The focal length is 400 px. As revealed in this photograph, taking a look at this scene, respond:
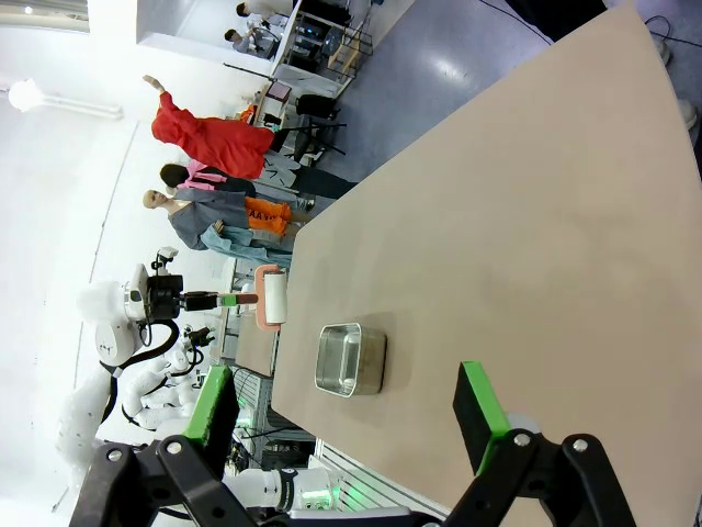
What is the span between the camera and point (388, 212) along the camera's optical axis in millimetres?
761

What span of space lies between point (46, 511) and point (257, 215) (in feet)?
13.972

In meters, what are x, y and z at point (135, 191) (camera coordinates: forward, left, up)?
(4.434, 2.726, 0.988)

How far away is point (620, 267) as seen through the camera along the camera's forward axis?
31.2cm

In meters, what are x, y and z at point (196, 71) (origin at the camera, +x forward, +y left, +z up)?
(3.858, 1.746, 2.225)

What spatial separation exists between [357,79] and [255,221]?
1867 millimetres

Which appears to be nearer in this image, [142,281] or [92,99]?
[142,281]

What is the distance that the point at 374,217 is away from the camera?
2.660ft

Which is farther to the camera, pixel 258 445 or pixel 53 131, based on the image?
pixel 53 131

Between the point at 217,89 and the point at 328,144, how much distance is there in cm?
162.2

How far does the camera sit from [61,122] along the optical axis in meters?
4.014

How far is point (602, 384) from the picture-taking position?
0.303 m

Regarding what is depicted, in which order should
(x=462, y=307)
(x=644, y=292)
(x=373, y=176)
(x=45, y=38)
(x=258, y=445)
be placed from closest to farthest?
1. (x=644, y=292)
2. (x=462, y=307)
3. (x=373, y=176)
4. (x=258, y=445)
5. (x=45, y=38)

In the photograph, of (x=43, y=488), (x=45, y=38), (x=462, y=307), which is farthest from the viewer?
(x=43, y=488)

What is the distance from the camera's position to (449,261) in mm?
558

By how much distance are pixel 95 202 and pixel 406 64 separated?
3.931m

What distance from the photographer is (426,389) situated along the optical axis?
0.538m

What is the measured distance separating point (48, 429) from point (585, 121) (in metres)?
5.488

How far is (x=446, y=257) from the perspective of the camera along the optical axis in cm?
56.6

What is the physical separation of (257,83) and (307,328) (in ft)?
12.869

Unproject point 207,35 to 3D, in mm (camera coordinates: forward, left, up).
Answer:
(3867, 1682, 2727)

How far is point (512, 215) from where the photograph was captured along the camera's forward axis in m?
0.460

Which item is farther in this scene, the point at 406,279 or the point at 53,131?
the point at 53,131
